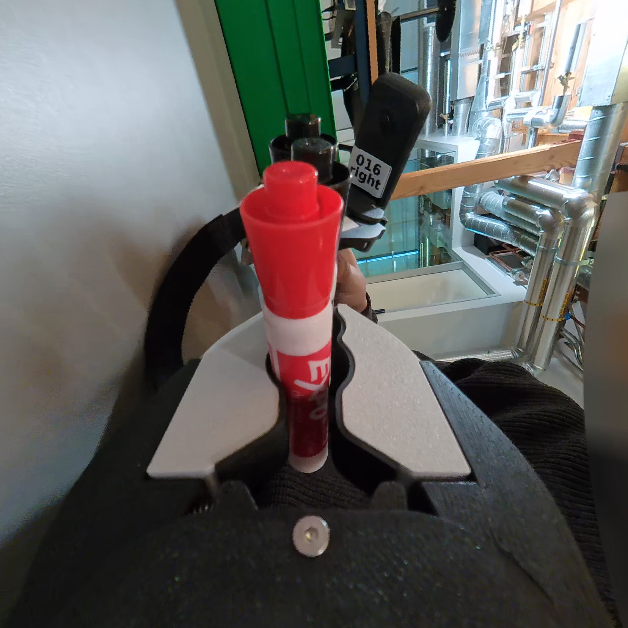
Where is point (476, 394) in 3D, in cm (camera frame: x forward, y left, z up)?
(36.0, -19.4, -9.8)

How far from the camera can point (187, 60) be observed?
227 mm

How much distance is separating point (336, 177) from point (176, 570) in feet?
0.32

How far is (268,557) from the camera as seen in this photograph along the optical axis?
4.6cm

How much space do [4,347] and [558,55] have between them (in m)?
4.62

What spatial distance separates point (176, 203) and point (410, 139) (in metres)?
0.17

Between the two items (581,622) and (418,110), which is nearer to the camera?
(581,622)

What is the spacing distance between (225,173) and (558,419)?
39.7 centimetres

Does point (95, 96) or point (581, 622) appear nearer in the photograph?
point (581, 622)

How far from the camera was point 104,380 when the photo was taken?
0.10 m

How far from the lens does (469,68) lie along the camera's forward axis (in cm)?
416.7

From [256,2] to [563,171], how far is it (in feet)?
11.94

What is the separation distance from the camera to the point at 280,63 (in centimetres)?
34.0

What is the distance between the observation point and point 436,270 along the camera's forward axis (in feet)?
13.57

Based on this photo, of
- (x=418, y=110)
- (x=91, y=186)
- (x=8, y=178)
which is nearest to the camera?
(x=8, y=178)

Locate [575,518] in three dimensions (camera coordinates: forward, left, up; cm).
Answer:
(23.3, -20.7, -16.3)

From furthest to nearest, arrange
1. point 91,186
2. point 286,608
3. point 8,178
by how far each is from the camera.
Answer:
point 91,186 → point 8,178 → point 286,608

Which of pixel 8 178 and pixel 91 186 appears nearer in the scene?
pixel 8 178

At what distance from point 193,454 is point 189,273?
0.10 meters

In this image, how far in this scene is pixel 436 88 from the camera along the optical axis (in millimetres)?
4597

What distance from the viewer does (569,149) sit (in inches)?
102.31

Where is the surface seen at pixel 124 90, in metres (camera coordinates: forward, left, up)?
(0.145, 0.086, 0.101)

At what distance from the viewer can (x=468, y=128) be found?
429.4cm
